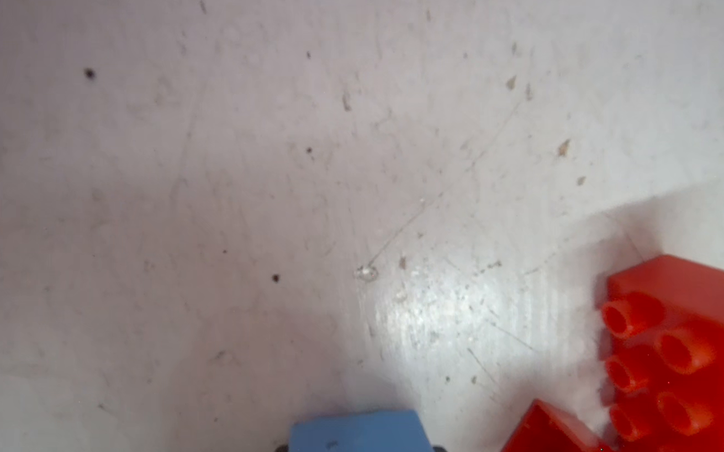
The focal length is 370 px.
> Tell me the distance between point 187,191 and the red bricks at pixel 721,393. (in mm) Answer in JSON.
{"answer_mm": 121}
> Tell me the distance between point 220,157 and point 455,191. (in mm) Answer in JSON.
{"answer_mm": 53}
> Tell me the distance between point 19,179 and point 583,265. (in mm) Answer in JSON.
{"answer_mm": 130}
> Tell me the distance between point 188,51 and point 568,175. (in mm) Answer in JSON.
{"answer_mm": 89}
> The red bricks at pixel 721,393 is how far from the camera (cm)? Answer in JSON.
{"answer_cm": 7.8}
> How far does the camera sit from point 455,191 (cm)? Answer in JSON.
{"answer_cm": 8.9}
